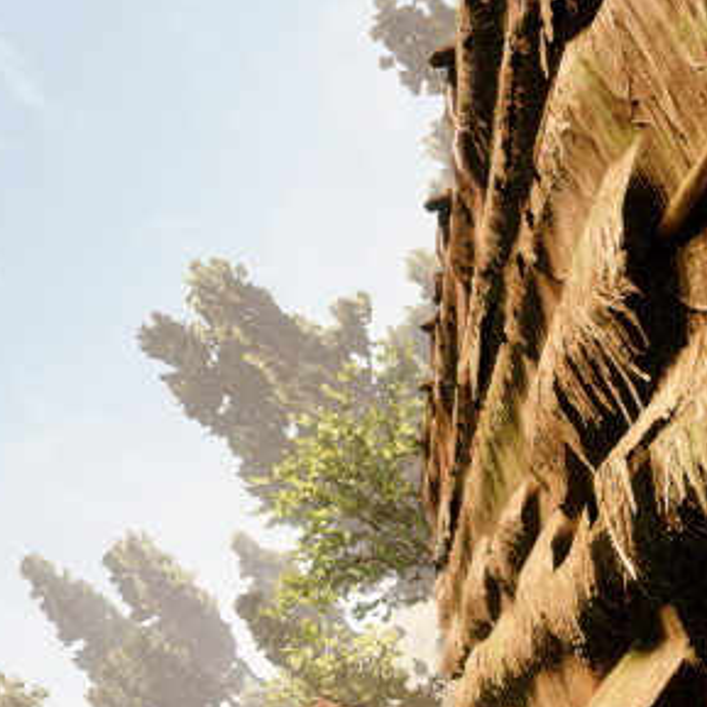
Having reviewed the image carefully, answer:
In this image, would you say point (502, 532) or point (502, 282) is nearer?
point (502, 532)

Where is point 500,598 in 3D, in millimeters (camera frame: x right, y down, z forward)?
(1176, 2014, 6233)

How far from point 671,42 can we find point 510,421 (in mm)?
2768

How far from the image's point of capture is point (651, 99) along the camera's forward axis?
255 centimetres

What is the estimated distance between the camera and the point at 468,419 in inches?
309

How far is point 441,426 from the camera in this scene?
10596 mm

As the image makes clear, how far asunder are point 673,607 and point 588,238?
3.76 feet

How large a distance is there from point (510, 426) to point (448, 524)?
515 cm

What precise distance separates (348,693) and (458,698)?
47.2 metres

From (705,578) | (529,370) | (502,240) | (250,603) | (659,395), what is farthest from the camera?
(250,603)

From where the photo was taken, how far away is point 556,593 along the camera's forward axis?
3320 mm

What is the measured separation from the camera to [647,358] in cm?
264

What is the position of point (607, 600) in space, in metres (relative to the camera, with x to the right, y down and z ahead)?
(0.87, 0.87, 2.70)

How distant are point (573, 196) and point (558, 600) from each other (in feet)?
5.25

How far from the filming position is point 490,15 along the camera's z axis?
5.53m

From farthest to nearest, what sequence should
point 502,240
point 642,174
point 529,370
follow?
1. point 502,240
2. point 529,370
3. point 642,174

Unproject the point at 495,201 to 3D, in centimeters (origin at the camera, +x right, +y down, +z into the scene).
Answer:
(84, -86, 509)

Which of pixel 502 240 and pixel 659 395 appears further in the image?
pixel 502 240

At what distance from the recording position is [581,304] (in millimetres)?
2660

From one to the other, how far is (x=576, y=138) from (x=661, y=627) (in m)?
1.66

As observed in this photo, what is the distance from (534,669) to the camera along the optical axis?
172 inches

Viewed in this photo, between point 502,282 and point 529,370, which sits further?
point 502,282

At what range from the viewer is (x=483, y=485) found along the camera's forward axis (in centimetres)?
604
